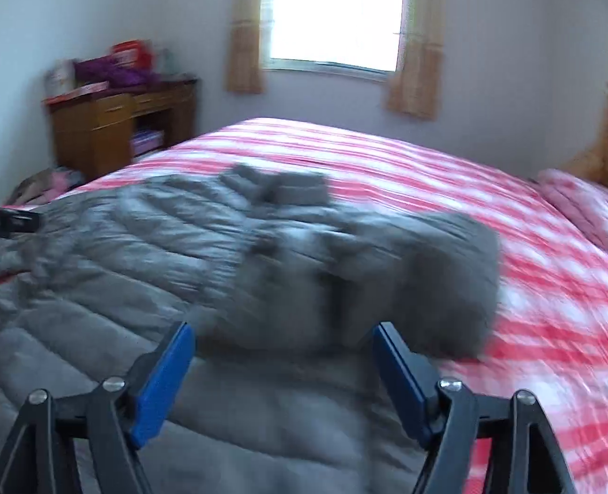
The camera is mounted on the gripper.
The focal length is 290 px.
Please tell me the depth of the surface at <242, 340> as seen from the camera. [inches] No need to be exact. 8 inches
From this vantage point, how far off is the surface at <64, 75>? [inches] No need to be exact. 41 inches
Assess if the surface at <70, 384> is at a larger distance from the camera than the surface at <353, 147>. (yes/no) no
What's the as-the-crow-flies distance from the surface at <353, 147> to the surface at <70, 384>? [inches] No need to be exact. 39 inches
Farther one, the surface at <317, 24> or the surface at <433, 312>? the surface at <317, 24>
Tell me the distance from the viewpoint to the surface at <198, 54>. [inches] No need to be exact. 74 inches
